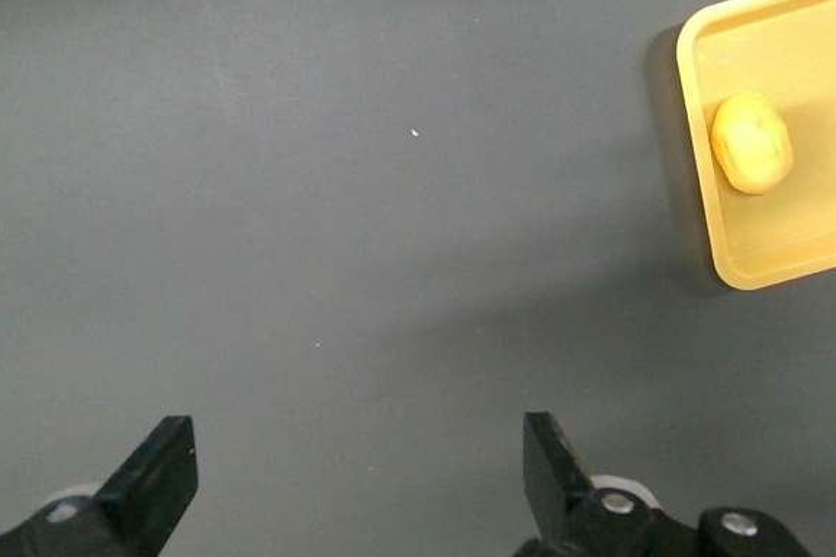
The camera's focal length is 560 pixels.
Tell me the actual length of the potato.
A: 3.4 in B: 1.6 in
A: 3.4 in
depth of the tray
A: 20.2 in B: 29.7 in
A: 20.2 in
